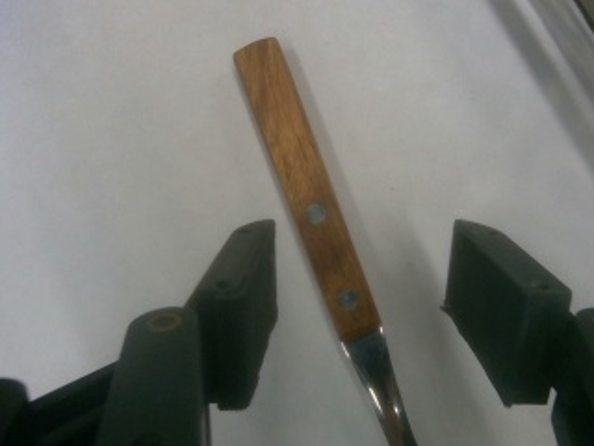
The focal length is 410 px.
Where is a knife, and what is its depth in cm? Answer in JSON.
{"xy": [309, 199], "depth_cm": 12.1}
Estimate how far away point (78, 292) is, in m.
0.136
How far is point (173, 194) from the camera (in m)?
0.137
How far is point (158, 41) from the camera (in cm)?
14.3
